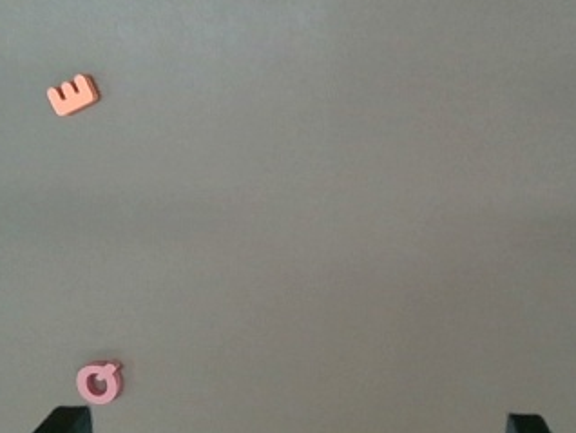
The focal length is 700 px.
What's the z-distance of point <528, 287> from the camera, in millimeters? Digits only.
463
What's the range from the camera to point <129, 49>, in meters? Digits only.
0.486
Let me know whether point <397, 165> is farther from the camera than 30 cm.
yes
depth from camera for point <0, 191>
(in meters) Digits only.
0.536
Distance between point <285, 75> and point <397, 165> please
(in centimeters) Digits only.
9.6
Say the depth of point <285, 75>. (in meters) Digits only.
0.465
